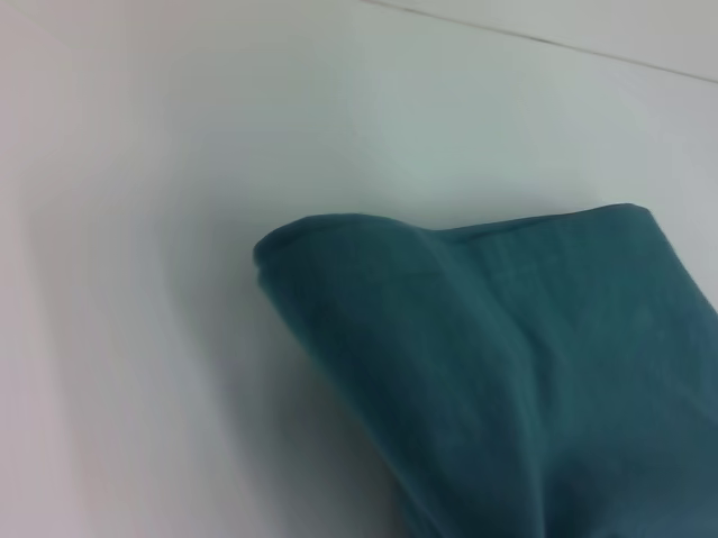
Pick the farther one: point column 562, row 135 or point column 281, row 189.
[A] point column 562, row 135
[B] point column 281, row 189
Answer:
A
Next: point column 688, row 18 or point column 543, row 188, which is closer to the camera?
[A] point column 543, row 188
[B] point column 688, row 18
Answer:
A
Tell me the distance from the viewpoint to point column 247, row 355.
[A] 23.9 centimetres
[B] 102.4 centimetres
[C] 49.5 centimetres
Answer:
A
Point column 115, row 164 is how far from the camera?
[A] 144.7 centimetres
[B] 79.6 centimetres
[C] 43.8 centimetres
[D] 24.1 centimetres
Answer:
D
